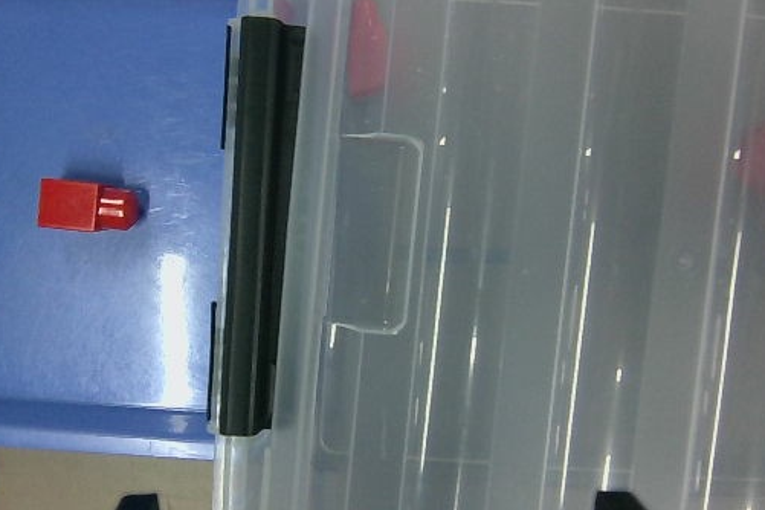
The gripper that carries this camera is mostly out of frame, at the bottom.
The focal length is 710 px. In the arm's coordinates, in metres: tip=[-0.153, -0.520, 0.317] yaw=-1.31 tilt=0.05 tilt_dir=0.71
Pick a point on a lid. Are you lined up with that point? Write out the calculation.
Lid: at (58, 51)
Where the gripper would land: (355, 303)
Error right in the picture: about -0.194 m
Error up in the picture: about 0.169 m
Picture right, in the arm's axes = (cos(yaw), sin(yaw)) = (cos(-1.31), sin(-1.31)) = (0.258, -0.966)
Picture up, in the arm's axes = (-sin(yaw), cos(yaw)) = (0.966, 0.258)
Move = error right * picture right + error up * picture up = -0.194 * (0.258, -0.966) + 0.169 * (0.966, 0.258) = (0.113, 0.231) m
New position = tip + move = (-0.153, -0.520) + (0.113, 0.231) = (-0.040, -0.289) m
Length of the move = sqrt(0.113^2 + 0.231^2) = 0.257 m
Lined up (within 0.02 m)? 0.257 >= 0.02, so no
